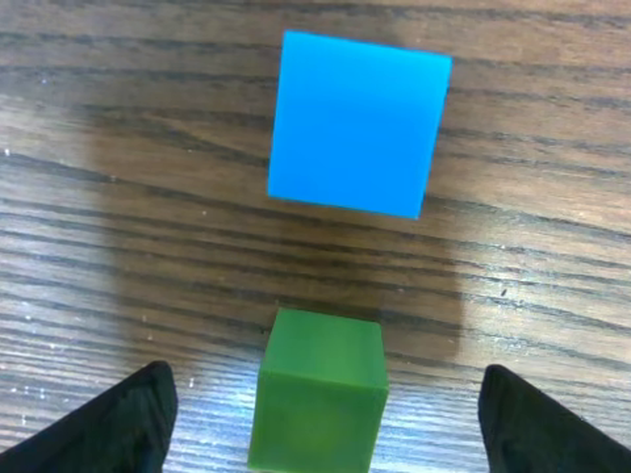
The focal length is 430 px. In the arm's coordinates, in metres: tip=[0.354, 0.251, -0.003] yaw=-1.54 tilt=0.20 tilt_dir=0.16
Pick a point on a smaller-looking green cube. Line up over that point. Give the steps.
Smaller-looking green cube: pixel (321, 392)
Spot straight below the gripper: (327, 373)
Error right in the image ≈ -0.001 m
Error up in the image ≈ 0.006 m (measured parallel to the ground, though from here the point appears below the landing spot)
Image right, in the arm's axes = (cos(yaw), sin(yaw)) = (cos(-1.54), sin(-1.54)) = (0.031, -1.000)
Image up, in the arm's axes = (-sin(yaw), cos(yaw)) = (1.000, 0.031)
Move = error right * image right + error up * image up = -0.001 * (0.031, -1.000) + 0.006 * (1.000, 0.031) = (0.006, 0.001) m
Goal = tip + move = (0.354, 0.251) + (0.006, 0.001) = (0.360, 0.252) m
Length of the move = sqrt(0.006^2 + 0.001^2) = 0.006 m
Lined up already (within 0.02 m)? 0.006 < 0.02, so yes
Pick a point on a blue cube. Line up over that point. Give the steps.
Blue cube: pixel (359, 121)
Spot straight below the gripper: (327, 373)
Error right in the image ≈ 0.005 m
Error up in the image ≈ 0.057 m
Image right, in the arm's axes = (cos(yaw), sin(yaw)) = (cos(-1.54), sin(-1.54)) = (0.031, -1.000)
Image up, in the arm's axes = (-sin(yaw), cos(yaw)) = (1.000, 0.031)
Move = error right * image right + error up * image up = 0.005 * (0.031, -1.000) + 0.057 * (1.000, 0.031) = (0.057, -0.003) m
Goal = tip + move = (0.354, 0.251) + (0.057, -0.003) = (0.411, 0.248) m
Length of the move = sqrt(0.057^2 + (-0.003)^2) = 0.057 m
Lined up already (within 0.02 m)? 0.057 >= 0.02, so no
